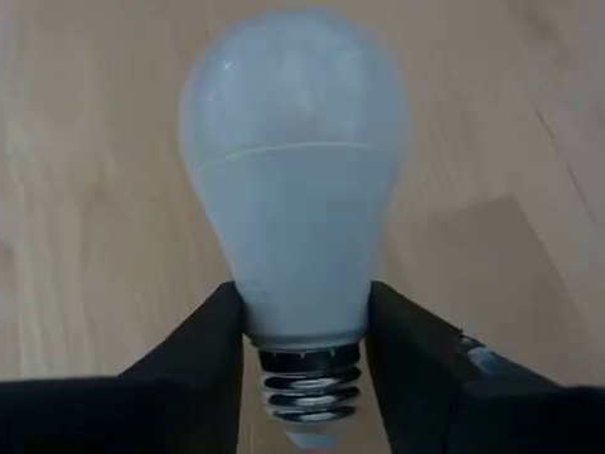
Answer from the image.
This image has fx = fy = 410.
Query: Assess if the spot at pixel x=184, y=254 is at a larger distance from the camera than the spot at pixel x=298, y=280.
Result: yes
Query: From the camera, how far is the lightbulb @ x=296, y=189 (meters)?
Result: Somewhere near 0.087m.
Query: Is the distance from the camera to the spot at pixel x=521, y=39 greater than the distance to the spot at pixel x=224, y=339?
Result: yes
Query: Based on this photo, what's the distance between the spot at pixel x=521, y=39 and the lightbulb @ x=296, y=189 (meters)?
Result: 0.121m
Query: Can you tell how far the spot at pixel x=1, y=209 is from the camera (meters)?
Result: About 0.142m from the camera.
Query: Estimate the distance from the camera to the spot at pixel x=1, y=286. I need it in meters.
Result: Depth: 0.133m.
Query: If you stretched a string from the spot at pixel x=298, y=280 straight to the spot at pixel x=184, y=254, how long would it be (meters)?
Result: About 0.058m.
